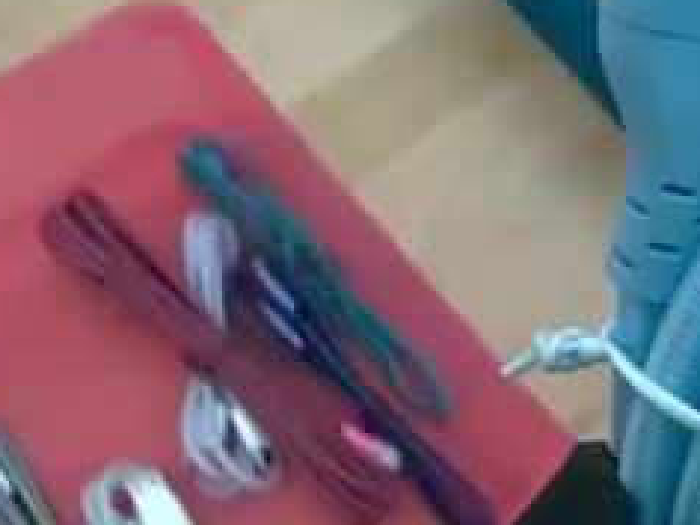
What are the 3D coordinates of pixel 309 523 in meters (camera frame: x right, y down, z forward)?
(-0.014, 0.101, 0.381)

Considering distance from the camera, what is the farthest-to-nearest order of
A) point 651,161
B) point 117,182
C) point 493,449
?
point 117,182, point 493,449, point 651,161

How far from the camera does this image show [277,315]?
39.5 centimetres

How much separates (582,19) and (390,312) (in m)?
0.155

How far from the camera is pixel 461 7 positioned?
46.7cm

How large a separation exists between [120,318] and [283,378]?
0.227 ft

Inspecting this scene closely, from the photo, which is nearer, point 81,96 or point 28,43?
point 81,96

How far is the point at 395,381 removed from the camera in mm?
390

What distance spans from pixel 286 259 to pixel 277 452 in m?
0.077

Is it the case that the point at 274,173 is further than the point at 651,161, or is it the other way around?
the point at 274,173

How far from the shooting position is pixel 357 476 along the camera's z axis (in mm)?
375

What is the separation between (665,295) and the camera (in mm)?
88

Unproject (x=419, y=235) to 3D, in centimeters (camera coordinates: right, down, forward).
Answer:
(3.2, -1.1, 42.6)

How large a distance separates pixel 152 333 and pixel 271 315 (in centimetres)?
4.7

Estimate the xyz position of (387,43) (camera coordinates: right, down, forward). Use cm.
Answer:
(1.9, -10.1, 46.0)

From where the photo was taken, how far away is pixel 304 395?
0.390 metres

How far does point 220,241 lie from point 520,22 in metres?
0.181

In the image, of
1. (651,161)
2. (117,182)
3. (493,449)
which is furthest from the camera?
(117,182)

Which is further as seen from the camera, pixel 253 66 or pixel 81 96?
pixel 253 66

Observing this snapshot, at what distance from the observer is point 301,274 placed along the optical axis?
1.320 feet

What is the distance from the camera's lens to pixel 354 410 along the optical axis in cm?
38.7

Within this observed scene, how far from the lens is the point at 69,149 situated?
421 mm

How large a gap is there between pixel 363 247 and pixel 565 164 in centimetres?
12.1
